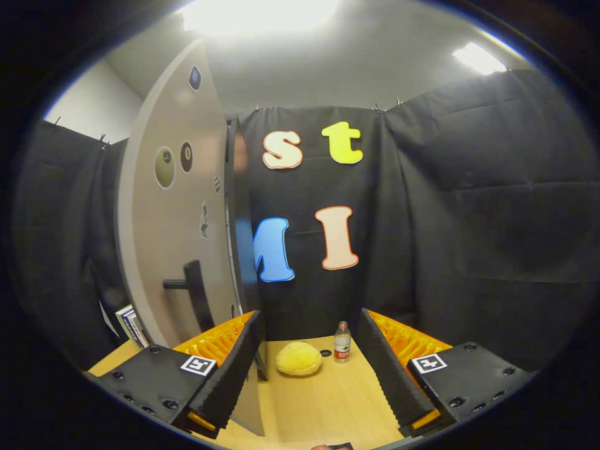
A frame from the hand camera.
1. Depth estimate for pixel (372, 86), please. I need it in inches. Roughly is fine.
It's roughly 40 in from the lens.
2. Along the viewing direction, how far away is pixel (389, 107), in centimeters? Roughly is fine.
It's roughly 91 cm from the lens.
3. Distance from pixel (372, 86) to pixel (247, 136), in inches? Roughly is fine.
approx 38 in
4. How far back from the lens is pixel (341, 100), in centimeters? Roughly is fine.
Maybe 97 cm.
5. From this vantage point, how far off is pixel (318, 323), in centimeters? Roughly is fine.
That's 80 cm.
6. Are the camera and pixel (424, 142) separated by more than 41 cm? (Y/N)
Y
